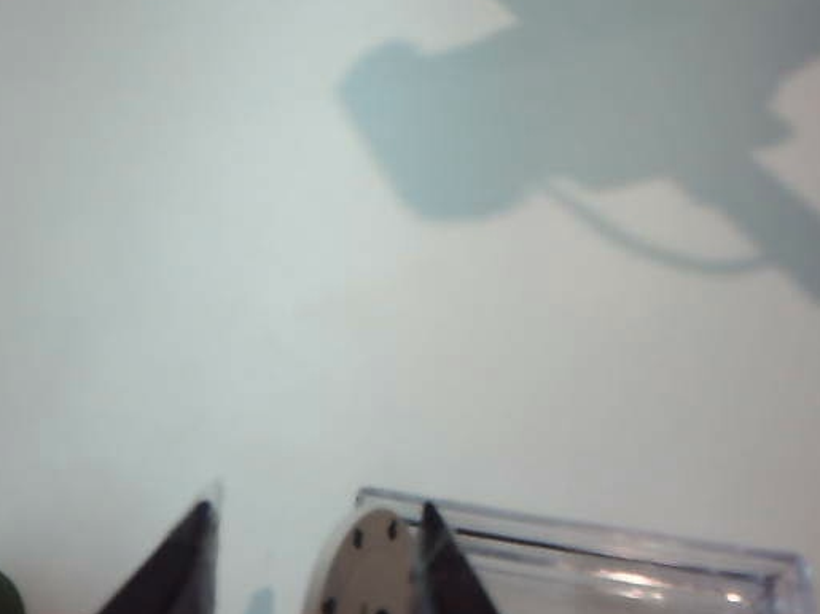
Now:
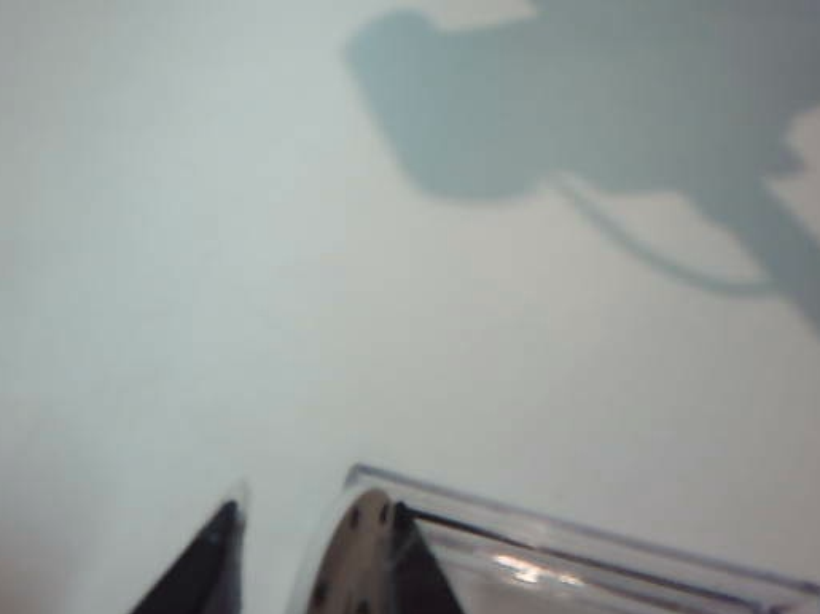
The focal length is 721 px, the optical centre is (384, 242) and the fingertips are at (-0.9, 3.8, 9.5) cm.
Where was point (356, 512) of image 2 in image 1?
[359, 532]
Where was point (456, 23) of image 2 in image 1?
[442, 44]
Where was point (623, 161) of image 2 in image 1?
[611, 156]
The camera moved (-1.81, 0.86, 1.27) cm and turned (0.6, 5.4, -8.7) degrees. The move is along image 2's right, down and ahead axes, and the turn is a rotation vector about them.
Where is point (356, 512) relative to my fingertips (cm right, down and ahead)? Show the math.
In image 1: (359, 532)
Lens distortion: small
With the camera's turn undone = (359, 532) rotated by (-0.6, -5.4, 8.7) degrees = (246, 532)
Shift in x = 246 − 356 = -110 px
Pixels from centre = 246 − 384 = -138 px
Depth = (focal length × move right − pixels from centre × move ahead) ÷ shift = (721 × (-1.81) − (-138) × 1.27) ÷ (-110) = (-1305.01 − (-175.26)) ÷ (-110) = -1129.75 ÷ (-110) = 10.3 cm
Right of the camera = (x − centre x) × depth ÷ focal length = (356 − 384) × 10.3 ÷ 721 = -0.4 cm
Down from the camera = (y − centre y) × depth ÷ focal length = (512 − 242) × 10.3 ÷ 721 = 3.9 cm
Offset = (right, down, depth) − fingertips = (-0.4, 3.9, 10.3) − (-0.9, 3.8, 9.5) = (0.5, 0.1, 0.8) cm
Is that point where the fingertips would close? maybe
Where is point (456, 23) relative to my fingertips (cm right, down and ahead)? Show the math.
In image 1: (442, 44)
Lens distortion: small
With the camera's turn undone = (442, 44) rotated by (-0.6, -5.4, 8.7) degrees = (403, 59)
Shift in x = 403 − 456 = -53 px
Pixels from centre = 403 − 384 = 19 px
Depth = (focal length × move right − pixels from centre × move ahead) ÷ shift = (721 × (-1.81) − 19 × 1.27) ÷ (-53) = (-1305.01 − 24.13) ÷ (-53) = -1329.14 ÷ (-53) = 25.1 cm
Right of the camera = (x − centre x) × depth ÷ focal length = (456 − 384) × 25.1 ÷ 721 = 2.5 cm
Down from the camera = (y − centre y) × depth ÷ focal length = (23 − 242) × 25.1 ÷ 721 = -7.6 cm
Offset = (right, down, depth) − fingertips = (2.5, -7.6, 25.1) − (-0.9, 3.8, 9.5) = (3.4, -11.4, 15.6) cm
Is that point where the fingertips would close? no
